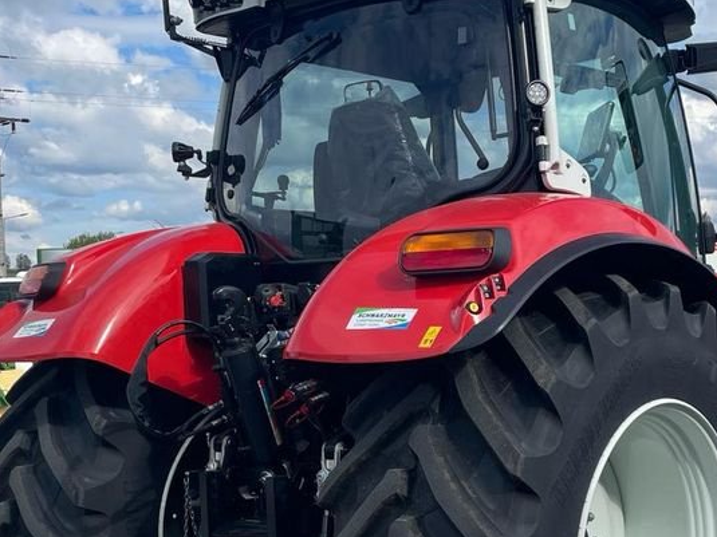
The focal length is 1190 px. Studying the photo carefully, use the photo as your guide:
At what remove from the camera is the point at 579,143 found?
11.6 ft

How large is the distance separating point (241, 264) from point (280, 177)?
1.30 ft

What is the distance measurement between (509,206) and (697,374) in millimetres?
659

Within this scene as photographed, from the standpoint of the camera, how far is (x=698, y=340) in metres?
2.99

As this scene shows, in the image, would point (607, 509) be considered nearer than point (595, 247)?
No

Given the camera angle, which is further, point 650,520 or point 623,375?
point 650,520

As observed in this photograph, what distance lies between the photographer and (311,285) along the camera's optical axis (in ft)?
11.8

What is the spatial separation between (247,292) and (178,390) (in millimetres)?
390

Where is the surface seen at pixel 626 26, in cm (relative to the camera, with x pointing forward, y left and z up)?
(384, -87, 78)

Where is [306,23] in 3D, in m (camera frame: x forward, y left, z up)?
(3.82, 0.16, 0.76)

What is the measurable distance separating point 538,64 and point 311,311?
1.06 m

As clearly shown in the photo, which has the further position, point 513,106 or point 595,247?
point 513,106

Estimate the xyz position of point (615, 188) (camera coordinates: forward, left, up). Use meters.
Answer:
(3.73, -0.82, 0.26)

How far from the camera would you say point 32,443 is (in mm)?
3458

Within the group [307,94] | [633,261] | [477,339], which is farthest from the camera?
[307,94]

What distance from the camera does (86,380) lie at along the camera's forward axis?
3.40 m

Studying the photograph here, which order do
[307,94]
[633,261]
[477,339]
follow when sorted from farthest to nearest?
1. [307,94]
2. [633,261]
3. [477,339]

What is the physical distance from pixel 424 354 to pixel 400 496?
0.31 m

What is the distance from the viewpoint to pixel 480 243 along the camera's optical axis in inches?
102

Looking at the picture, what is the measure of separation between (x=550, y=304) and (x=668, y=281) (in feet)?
1.67

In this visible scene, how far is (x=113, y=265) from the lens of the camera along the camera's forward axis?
3.61 metres

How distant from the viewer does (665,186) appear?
4.04 meters

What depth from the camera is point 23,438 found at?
11.4ft
